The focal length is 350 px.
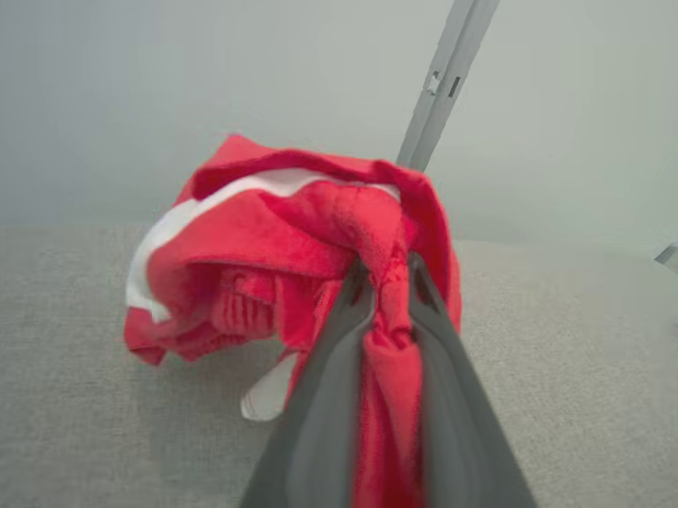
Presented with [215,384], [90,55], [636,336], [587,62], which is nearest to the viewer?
[215,384]

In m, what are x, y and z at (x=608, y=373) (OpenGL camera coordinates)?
(0.246, -0.111, -0.289)

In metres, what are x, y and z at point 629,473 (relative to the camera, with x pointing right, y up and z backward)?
(0.209, -0.160, -0.223)

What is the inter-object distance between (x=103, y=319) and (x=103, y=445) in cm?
7.9

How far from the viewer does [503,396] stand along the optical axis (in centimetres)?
24.5

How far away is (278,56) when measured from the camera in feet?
1.481

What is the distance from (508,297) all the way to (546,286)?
0.074m

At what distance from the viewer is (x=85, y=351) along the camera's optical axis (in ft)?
0.699

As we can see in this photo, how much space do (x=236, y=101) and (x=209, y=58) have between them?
0.195ft

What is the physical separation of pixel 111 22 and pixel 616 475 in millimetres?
640

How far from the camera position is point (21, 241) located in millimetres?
262

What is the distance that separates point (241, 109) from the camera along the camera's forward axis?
490mm

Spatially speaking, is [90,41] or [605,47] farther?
[605,47]

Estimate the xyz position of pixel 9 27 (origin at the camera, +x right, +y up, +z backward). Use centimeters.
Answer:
(-35.5, 24.4, -37.7)

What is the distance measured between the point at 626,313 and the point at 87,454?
1.673 feet

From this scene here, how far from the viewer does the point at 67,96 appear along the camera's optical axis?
443 mm

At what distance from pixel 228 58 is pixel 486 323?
0.439 m

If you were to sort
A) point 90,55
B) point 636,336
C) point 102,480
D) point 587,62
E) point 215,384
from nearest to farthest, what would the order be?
point 102,480 → point 215,384 → point 636,336 → point 90,55 → point 587,62

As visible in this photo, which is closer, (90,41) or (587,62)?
(90,41)

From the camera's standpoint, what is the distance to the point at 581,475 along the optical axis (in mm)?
215

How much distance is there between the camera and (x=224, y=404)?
208 mm

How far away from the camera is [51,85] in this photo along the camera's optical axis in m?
0.431

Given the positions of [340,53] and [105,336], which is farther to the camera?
[340,53]
